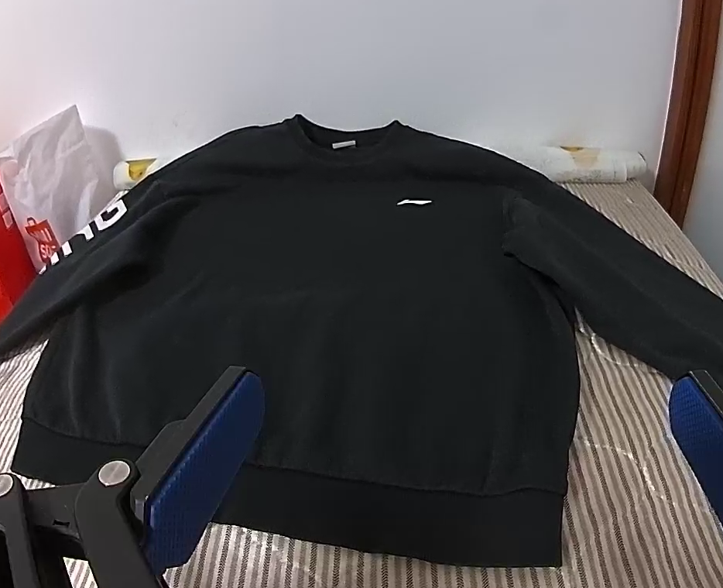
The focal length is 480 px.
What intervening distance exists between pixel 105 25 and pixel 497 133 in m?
0.71

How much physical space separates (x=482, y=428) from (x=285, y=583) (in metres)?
0.18

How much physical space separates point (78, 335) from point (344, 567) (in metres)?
0.36

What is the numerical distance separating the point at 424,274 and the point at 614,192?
371mm

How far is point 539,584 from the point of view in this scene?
9.48 inches

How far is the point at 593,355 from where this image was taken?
0.39m

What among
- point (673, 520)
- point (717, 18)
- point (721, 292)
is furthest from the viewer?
point (717, 18)

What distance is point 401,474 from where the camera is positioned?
31.9 cm

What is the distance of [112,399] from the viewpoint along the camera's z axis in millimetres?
388

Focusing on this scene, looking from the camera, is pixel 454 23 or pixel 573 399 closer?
pixel 573 399

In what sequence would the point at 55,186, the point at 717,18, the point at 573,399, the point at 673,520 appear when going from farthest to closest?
the point at 55,186, the point at 717,18, the point at 573,399, the point at 673,520

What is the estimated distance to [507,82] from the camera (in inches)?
26.52

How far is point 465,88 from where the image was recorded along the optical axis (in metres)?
0.69

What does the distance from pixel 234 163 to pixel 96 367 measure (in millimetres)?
394

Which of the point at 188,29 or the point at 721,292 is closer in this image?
the point at 721,292

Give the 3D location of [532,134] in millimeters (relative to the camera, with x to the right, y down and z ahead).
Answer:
(275, -261, 720)

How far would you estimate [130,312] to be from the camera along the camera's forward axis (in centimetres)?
49.3

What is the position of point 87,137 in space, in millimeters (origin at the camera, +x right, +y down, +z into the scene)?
(-512, -255, 738)

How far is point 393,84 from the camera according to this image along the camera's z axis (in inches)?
27.28

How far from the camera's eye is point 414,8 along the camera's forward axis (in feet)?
2.04

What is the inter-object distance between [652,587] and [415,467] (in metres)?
0.18

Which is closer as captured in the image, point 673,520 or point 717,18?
point 673,520

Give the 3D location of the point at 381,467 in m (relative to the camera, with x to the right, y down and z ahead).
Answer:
(0.010, 0.122, 0.325)
